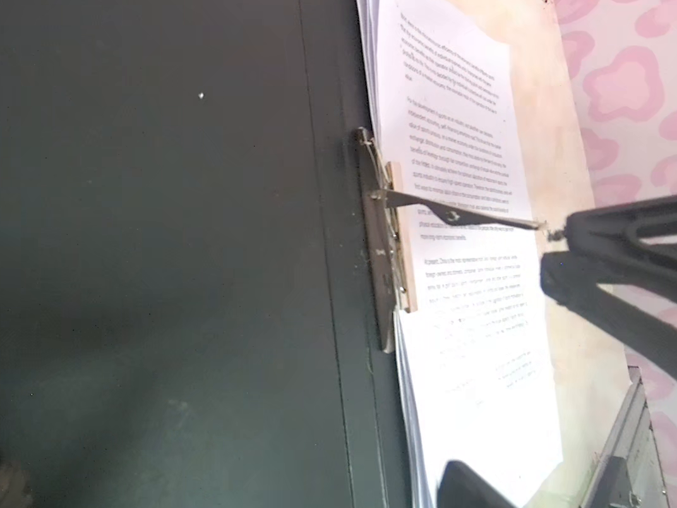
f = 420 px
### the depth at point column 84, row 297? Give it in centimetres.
10

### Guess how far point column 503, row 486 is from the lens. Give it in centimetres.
29

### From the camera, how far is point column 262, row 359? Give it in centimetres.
15

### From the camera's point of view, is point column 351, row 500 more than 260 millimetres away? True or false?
False.

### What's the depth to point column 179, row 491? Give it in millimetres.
117

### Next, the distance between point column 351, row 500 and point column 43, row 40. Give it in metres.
0.19

